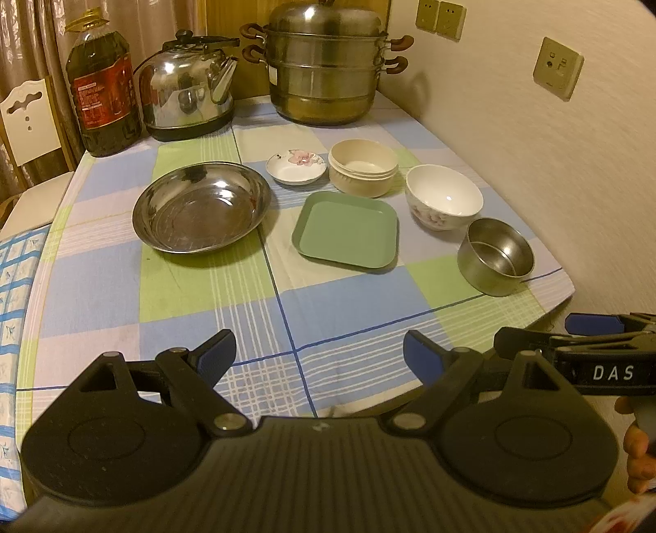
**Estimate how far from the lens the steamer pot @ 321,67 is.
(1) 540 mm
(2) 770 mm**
1

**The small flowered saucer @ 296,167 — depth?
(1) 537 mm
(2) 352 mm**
1

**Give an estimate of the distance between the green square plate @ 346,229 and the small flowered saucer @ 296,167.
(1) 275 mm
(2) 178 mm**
2

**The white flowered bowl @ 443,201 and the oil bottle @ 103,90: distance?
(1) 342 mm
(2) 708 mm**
2

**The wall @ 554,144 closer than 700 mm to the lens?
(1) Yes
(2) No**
1

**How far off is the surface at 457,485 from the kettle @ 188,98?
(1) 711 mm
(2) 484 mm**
1

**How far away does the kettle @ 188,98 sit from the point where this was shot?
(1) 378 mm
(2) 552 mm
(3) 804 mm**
2

